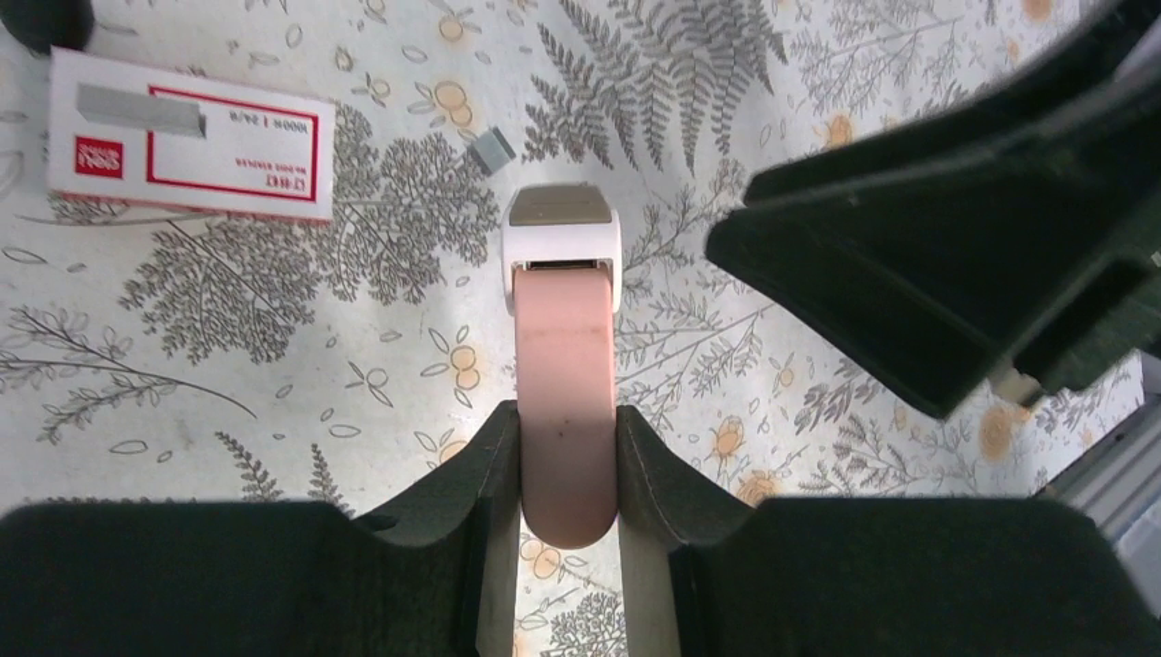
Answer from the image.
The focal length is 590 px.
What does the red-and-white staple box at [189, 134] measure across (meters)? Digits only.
0.037
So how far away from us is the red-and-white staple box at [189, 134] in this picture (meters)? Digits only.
0.163
